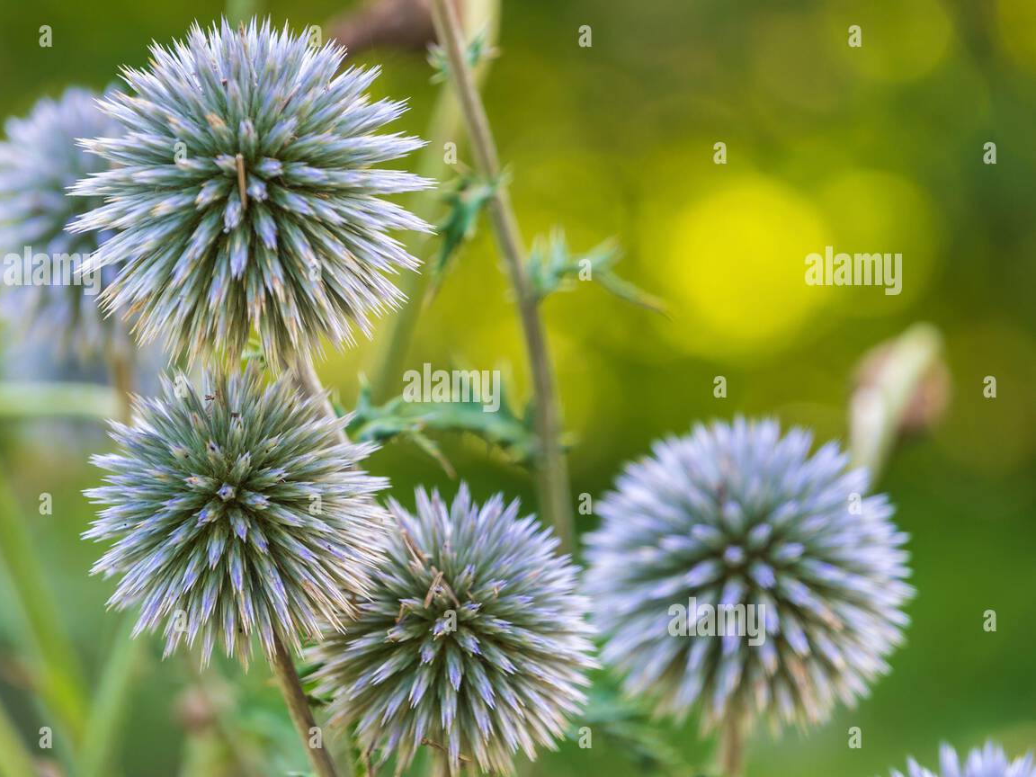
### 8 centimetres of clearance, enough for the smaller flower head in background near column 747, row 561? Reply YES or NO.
YES.

